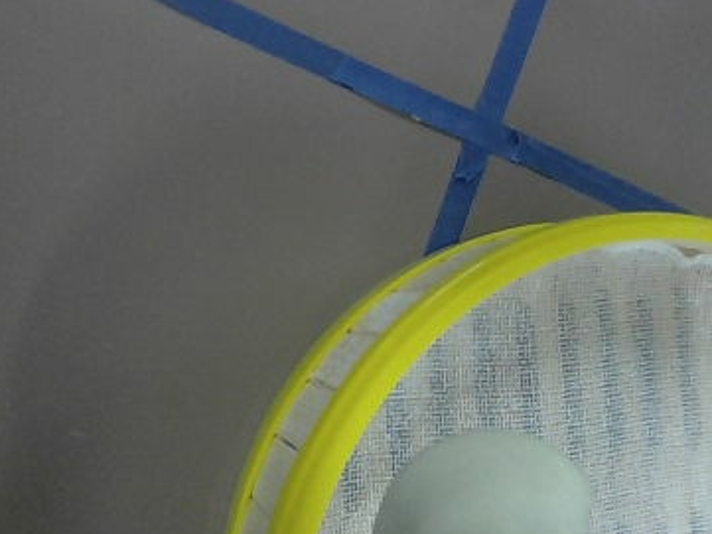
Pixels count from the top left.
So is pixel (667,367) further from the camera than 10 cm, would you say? yes
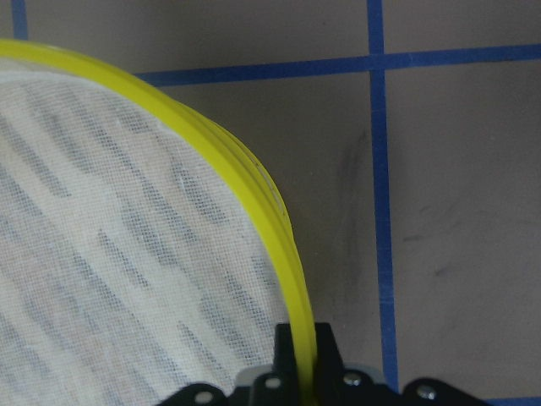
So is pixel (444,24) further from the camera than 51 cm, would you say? no
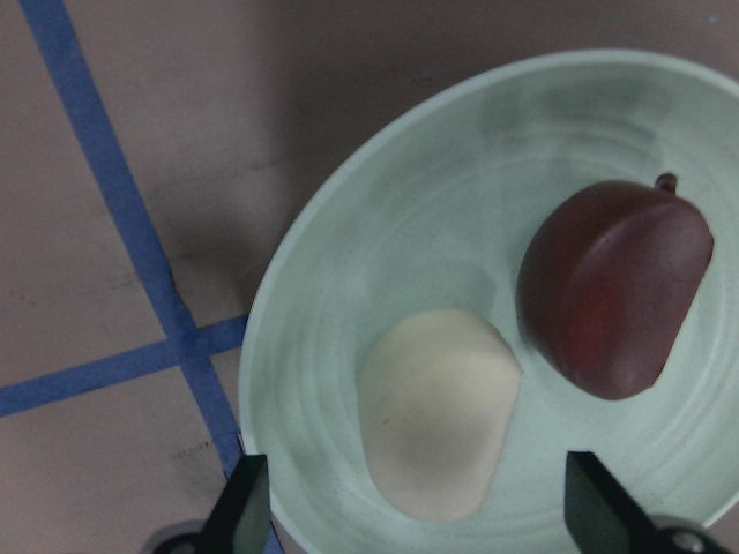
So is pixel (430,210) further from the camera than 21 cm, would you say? no
